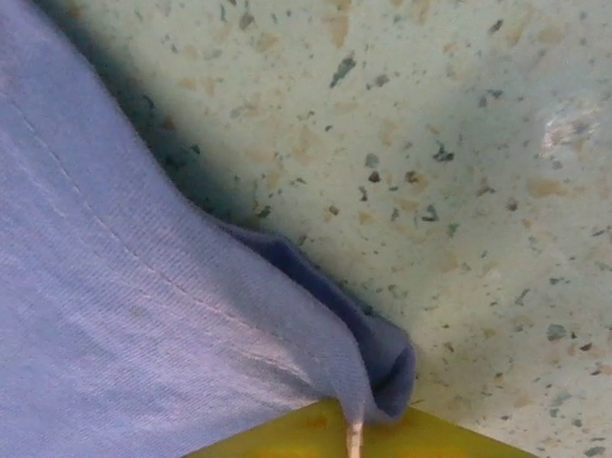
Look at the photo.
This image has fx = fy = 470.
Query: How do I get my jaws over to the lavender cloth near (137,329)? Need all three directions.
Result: left by 1.5 inches / up by 0.9 inches / back by 0.1 inches
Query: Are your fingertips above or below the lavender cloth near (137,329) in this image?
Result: below
